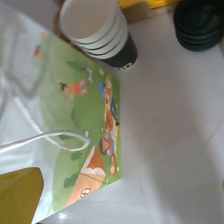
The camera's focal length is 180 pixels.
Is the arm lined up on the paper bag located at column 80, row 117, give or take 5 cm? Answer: No
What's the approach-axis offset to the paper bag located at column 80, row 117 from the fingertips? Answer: 15.3 cm along the approach axis.
